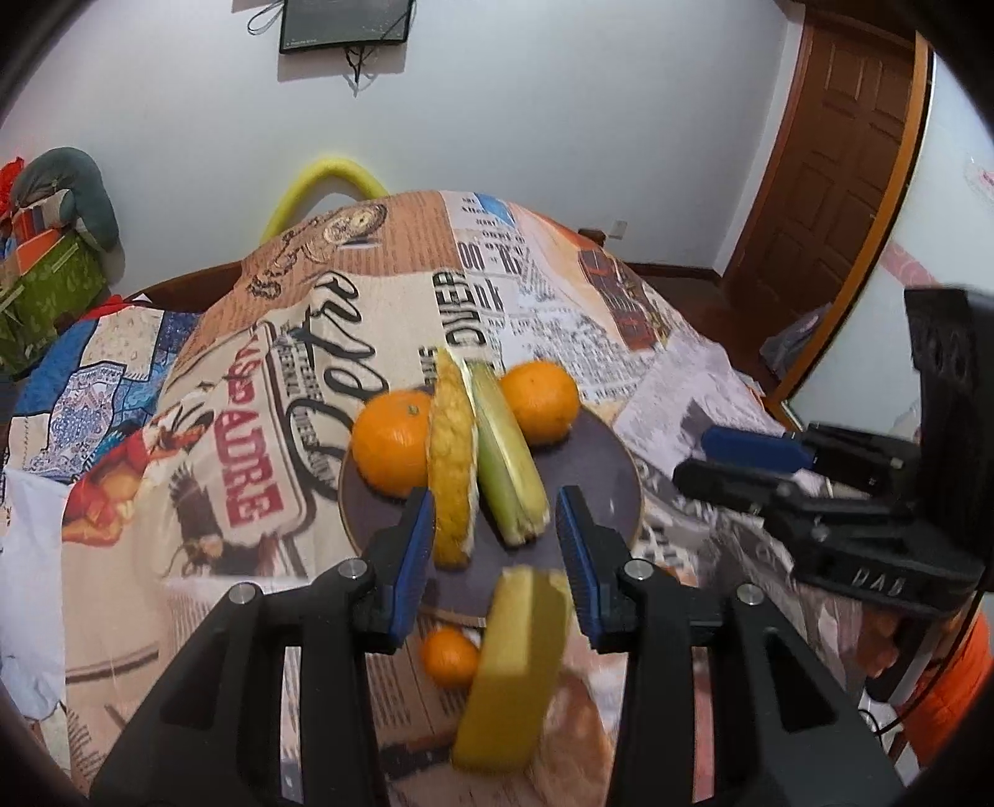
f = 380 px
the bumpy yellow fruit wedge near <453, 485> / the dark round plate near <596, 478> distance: 12.3 cm
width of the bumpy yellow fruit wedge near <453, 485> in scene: 2.3 cm
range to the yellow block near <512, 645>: 13.5 cm
